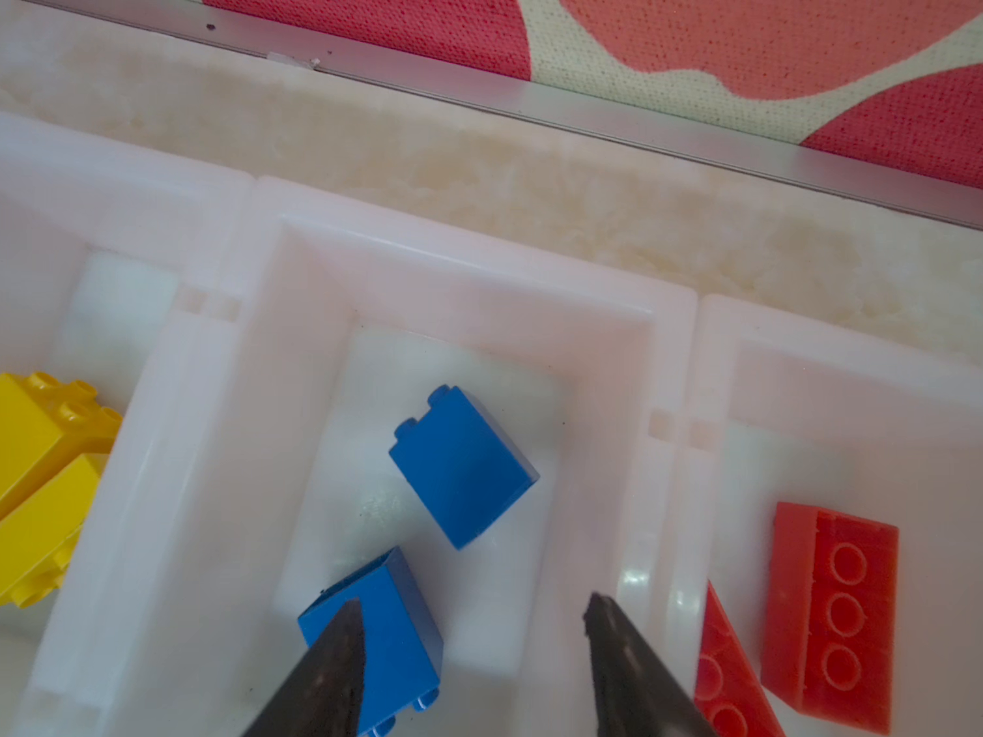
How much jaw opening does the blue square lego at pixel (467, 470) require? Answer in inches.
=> 1.3
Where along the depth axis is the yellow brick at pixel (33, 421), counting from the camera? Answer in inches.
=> 5.8
